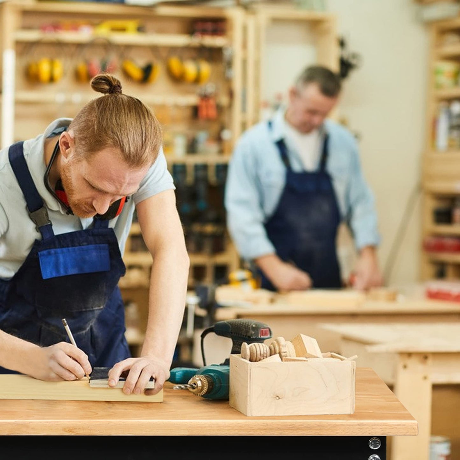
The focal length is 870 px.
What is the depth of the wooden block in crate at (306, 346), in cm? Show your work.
Opposite edges: (291, 340), (322, 356)
Actual size ≈ 8.3 cm
Size in pixels = √((322 - 291)² + (356 - 340)²) = 35 px
Depth = focal length × actual size / size in pixels = 870 × 8.3 / 35 = 206.3 cm
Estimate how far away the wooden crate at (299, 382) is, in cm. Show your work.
Opposite edges: (229, 385), (354, 388)
Actual size ≈ 27.7 cm
Size in pixels = √((354 - 229)² + (388 - 385)²) = 125 px
Depth = focal length × actual size / size in pixels = 870 × 27.7 / 125 = 192.8 cm
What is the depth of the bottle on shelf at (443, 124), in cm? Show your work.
Opposite edges: (443, 103), (441, 151)
Actual size ≈ 37.1 cm
Size in pixels = √((443 - 441)² + (151 - 103)²) = 48 px
Depth = focal length × actual size / size in pixels = 870 × 37.1 / 48 = 672.4 cm
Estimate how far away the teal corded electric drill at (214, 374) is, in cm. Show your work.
Opposite edges: (247, 319), (195, 395)
Actual size ≈ 22.5 cm
Size in pixels = √((247 - 195)² + (395 - 319)²) = 92 px
Depth = focal length × actual size / size in pixels = 870 × 22.5 / 92 = 212.8 cm
